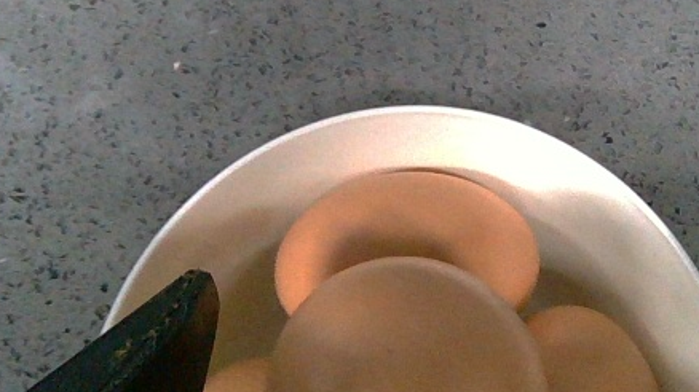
<question>Say whether the egg seen at (430, 214) is less than 0.5 inches from the pincer tips. Yes or no?</question>
<answer>no</answer>
<question>Is the gripper currently to the right of the white bowl seen at (613, 260), so that it must move left? Yes or no?</question>
<answer>no</answer>
<question>How far does the TCP still need to travel forward to reach the level of the white bowl seen at (613, 260)? Answer in inches.</question>
<answer>1 inch</answer>
